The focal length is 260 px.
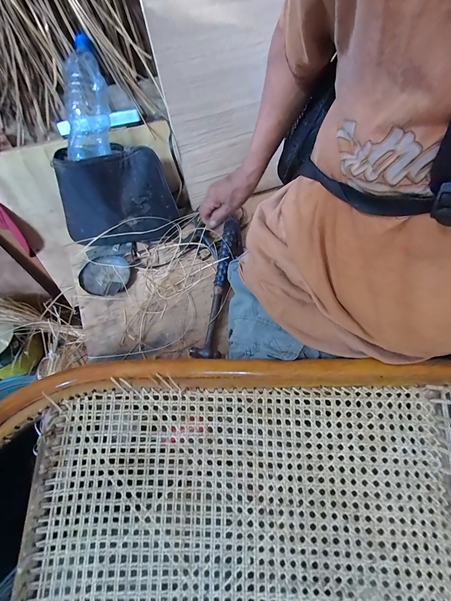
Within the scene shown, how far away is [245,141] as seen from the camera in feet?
1.88

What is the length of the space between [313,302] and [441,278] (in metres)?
0.14

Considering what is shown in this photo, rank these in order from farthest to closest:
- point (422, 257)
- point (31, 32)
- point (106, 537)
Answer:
point (31, 32) → point (106, 537) → point (422, 257)

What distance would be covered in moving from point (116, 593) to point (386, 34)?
570 mm

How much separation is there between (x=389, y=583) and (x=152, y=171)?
699mm

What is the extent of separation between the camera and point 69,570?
1.007 feet

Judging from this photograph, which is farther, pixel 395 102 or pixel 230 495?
pixel 230 495

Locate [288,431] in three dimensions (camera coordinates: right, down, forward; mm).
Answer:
(83, 172, 346)

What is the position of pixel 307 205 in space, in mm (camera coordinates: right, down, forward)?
(100, -117, 314)

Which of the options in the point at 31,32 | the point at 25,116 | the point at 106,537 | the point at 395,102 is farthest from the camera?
the point at 25,116

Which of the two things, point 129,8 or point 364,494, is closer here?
point 364,494

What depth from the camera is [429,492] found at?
1.075 ft

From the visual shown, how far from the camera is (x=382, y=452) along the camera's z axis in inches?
13.30

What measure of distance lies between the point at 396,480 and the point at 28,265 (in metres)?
0.97

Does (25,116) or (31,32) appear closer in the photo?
(31,32)

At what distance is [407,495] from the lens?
32.8 centimetres

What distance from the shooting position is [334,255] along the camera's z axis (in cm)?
29.4

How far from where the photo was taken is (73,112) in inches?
17.65

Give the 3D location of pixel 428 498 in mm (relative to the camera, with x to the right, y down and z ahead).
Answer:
(248, 241, 327)

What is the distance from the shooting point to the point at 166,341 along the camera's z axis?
476mm

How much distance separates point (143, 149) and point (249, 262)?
1.024 ft

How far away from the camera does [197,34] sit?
1.484ft

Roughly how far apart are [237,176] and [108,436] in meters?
0.45
